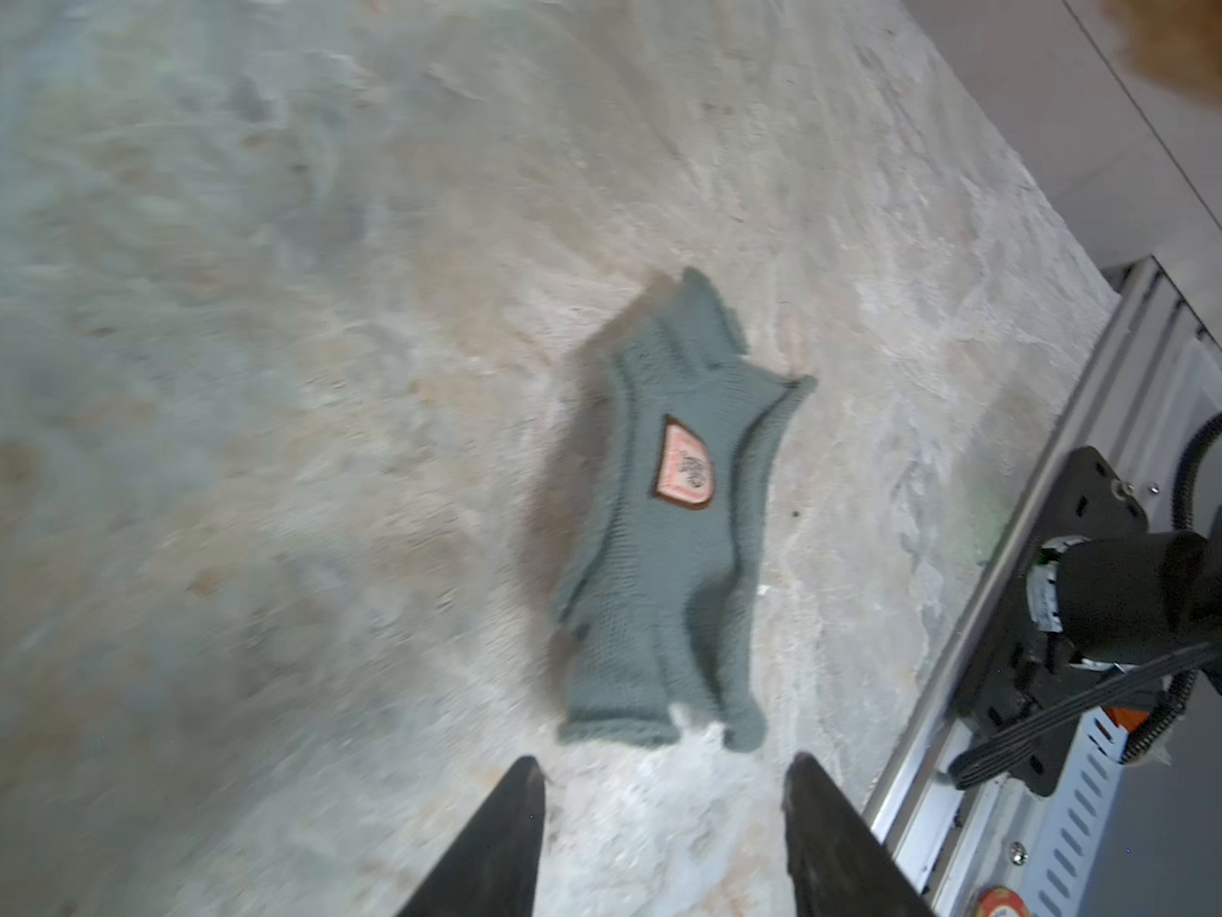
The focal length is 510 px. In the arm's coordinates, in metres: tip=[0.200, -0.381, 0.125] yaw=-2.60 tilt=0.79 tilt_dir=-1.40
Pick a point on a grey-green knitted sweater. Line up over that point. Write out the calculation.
Grey-green knitted sweater: at (654, 597)
Where the gripper would land: (568, 715)
Gap right in the picture ≈ 0.032 m
Gap up in the picture ≈ 0.037 m
Picture right, in the arm's axes = (cos(yaw), sin(yaw)) = (cos(-2.60), sin(-2.60)) = (-0.857, -0.516)
Picture up, in the arm's axes = (-sin(yaw), cos(yaw)) = (0.516, -0.857)
Move = gap right × picture right + gap up × picture up = 0.032 × (-0.857, -0.516) + 0.037 × (0.516, -0.857) = (-0.008, -0.048) m
Target = tip + move = (0.200, -0.381) + (-0.008, -0.048) = (0.192, -0.429) m
Length of the move = √((-0.008)² + (-0.048)²) = 0.049 m
Lined up already (within 0.02 m)? 0.049 ≥ 0.02, so no
